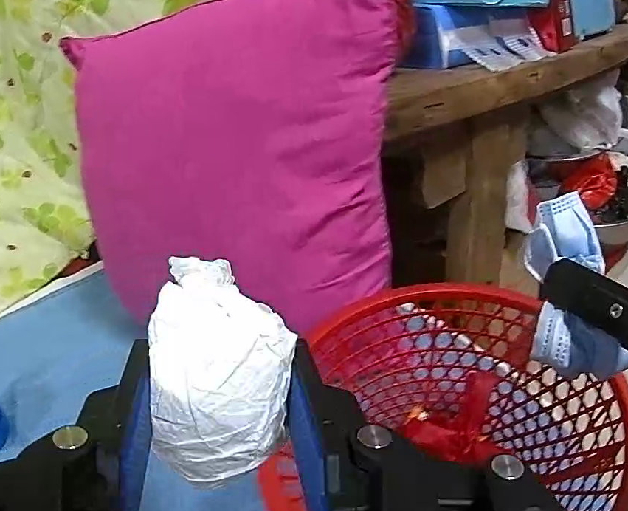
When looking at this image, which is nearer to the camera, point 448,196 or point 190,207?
point 190,207

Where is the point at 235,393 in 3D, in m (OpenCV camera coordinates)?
(-0.018, 0.033, 0.105)

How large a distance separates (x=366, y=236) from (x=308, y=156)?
0.259 feet

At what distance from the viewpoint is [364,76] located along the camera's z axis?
0.966 feet

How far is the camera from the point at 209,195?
351mm

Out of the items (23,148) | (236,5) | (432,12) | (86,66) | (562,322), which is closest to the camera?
(562,322)

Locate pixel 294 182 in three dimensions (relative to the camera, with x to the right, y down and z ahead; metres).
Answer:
(-0.014, -0.052, 0.323)

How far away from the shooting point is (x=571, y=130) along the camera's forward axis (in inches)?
38.81

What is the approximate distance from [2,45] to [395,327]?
92.7 centimetres

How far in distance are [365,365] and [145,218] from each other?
0.236 meters

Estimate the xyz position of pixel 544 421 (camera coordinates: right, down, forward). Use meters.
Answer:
(0.184, 0.125, 0.301)

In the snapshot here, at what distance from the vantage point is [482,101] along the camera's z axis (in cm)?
45.9

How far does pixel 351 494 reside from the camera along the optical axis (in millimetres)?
69

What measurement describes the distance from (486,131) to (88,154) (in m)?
0.470

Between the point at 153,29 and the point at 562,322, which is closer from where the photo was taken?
the point at 562,322

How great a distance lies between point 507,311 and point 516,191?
474mm

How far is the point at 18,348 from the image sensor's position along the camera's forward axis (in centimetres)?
55.4

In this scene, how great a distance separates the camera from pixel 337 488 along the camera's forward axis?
0.228ft

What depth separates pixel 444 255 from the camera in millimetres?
669

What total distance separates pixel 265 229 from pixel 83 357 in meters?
0.350

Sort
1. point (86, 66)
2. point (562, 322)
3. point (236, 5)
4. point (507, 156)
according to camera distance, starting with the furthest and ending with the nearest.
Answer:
point (507, 156), point (86, 66), point (236, 5), point (562, 322)

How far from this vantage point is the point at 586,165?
1022mm
